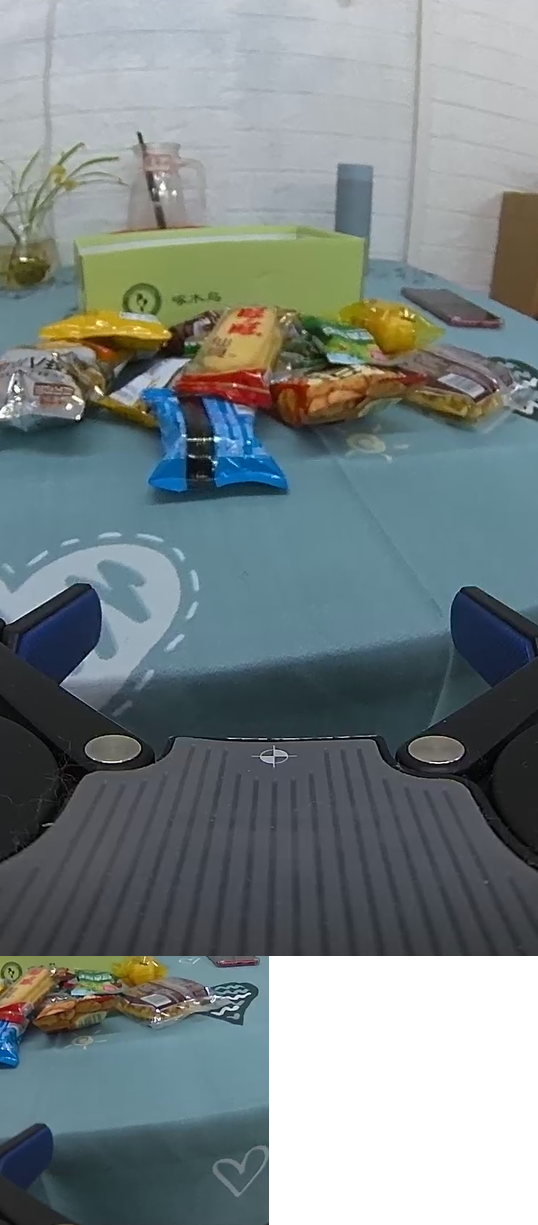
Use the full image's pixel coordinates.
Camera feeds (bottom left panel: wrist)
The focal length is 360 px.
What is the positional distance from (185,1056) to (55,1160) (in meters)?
0.142

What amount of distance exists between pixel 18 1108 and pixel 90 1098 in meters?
0.056

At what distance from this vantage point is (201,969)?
1.893ft

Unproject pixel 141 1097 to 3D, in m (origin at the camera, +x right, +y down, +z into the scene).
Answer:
(0.005, 0.005, 0.265)

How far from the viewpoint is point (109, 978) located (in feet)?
1.358

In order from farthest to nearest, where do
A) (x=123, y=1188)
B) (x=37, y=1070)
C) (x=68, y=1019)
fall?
(x=68, y=1019) → (x=37, y=1070) → (x=123, y=1188)

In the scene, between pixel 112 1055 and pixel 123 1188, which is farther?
pixel 112 1055

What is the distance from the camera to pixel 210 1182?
24.8cm

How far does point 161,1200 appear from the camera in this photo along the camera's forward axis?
252 millimetres

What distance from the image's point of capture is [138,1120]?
0.789 feet

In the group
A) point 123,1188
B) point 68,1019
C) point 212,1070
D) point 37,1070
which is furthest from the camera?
point 68,1019

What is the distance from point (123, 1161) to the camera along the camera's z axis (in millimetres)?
240

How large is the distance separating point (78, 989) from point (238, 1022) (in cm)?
17.9

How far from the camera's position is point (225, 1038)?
33.2 cm

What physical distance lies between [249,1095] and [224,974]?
0.348 meters

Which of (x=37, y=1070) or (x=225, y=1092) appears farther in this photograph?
(x=37, y=1070)

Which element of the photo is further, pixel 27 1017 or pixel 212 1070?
pixel 27 1017

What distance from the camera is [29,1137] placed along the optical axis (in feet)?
0.379

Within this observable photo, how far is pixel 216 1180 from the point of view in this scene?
0.248m

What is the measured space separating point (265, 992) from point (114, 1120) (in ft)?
0.987

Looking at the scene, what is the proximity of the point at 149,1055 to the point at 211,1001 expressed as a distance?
12.1cm

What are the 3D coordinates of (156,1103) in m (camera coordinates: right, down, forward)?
(0.016, 0.009, 0.254)

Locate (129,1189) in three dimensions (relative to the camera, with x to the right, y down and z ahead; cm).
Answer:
(-0.4, 6.9, 24.8)
